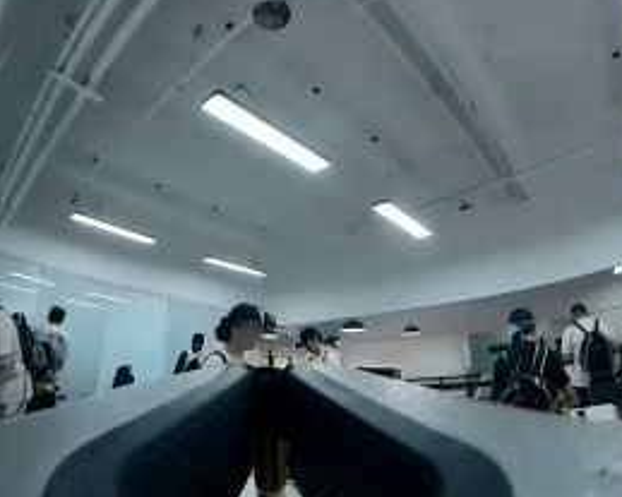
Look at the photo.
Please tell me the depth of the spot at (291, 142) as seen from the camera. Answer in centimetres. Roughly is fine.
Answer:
Approximately 268 cm.
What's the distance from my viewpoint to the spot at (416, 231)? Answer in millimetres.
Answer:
Approximately 4453 mm.
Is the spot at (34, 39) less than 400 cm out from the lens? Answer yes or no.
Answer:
Yes.
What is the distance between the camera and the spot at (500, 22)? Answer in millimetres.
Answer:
Approximately 2314 mm.
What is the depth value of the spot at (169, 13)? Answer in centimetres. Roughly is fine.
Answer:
Approximately 231 cm.
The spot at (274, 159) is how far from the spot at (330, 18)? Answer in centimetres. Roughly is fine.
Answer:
Approximately 214 cm.
